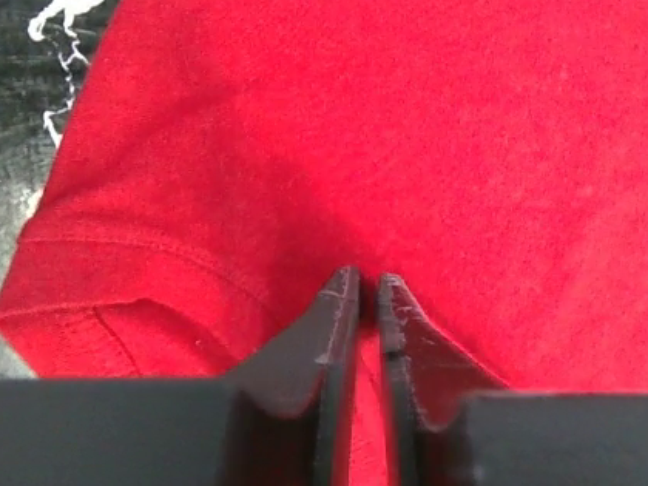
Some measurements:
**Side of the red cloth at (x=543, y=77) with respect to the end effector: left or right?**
Right.

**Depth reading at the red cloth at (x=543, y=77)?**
21.1 centimetres.

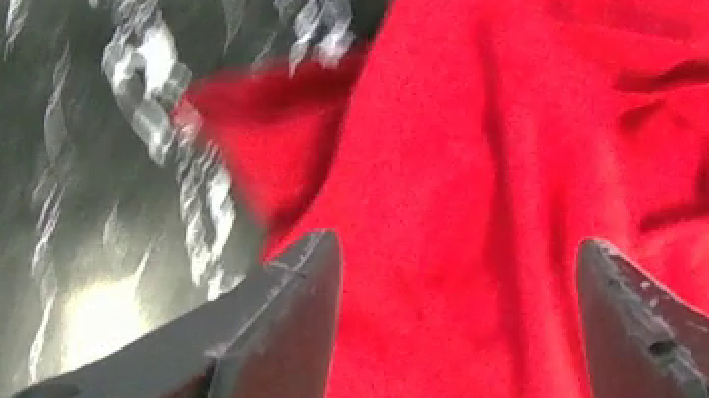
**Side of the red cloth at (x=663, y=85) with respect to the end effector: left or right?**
Right.

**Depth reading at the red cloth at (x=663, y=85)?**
31.8 centimetres.

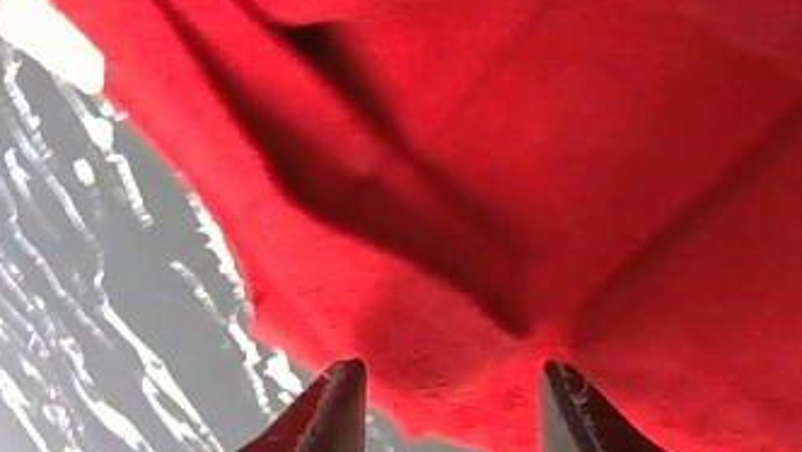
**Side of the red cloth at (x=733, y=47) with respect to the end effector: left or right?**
Right.

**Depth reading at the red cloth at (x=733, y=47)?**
10.6 centimetres.

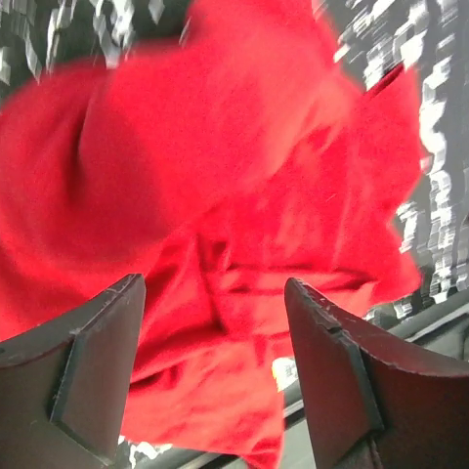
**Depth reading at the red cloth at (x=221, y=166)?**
18.2 centimetres.

